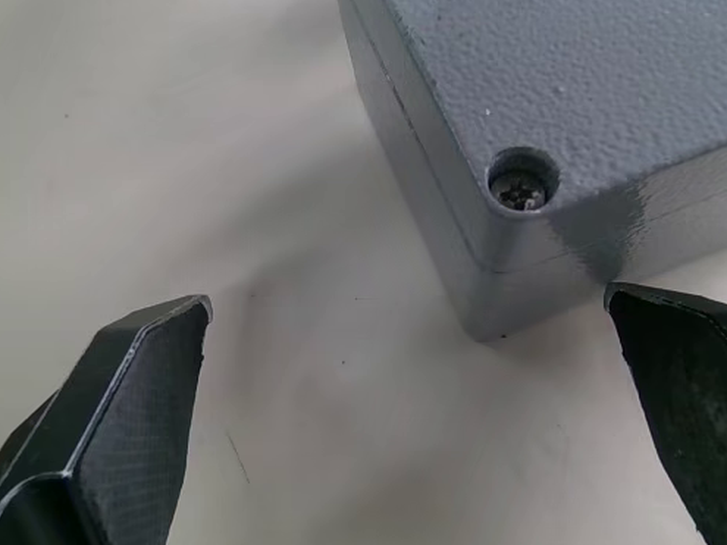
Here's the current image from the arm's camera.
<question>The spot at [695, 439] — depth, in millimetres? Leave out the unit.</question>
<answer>77</answer>
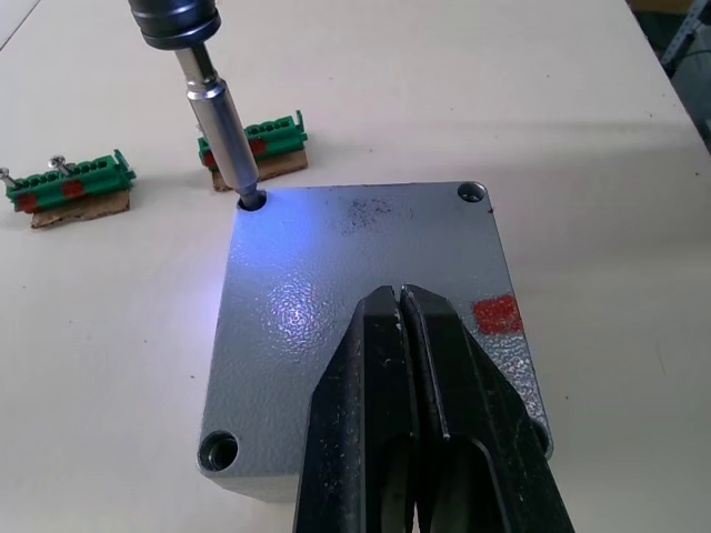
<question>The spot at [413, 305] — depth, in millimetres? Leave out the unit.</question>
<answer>90</answer>
